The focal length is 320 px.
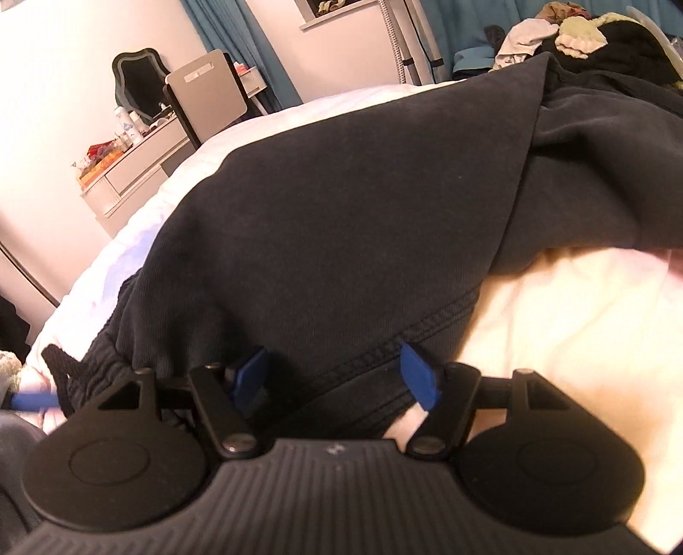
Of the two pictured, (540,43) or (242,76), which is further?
(242,76)

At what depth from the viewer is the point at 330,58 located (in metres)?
1.457

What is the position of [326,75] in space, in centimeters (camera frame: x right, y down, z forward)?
(-5.9, -114.5, 155.7)

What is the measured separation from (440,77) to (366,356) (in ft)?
3.886

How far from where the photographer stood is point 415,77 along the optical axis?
109.7 centimetres

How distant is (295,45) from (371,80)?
51.0cm

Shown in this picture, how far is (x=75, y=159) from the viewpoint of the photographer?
1.136 m

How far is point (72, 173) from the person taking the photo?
1.146m

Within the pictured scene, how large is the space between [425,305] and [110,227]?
147.8 cm

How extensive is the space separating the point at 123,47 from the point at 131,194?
39.61 inches

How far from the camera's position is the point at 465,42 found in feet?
3.256

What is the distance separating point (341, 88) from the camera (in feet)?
5.191

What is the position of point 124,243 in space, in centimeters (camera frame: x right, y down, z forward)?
(-41.8, -6.4, 52.8)

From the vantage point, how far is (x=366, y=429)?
110mm

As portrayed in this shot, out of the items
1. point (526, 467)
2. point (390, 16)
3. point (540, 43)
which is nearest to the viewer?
point (526, 467)

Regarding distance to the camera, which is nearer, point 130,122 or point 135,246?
point 135,246

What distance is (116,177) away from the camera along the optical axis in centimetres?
110.1
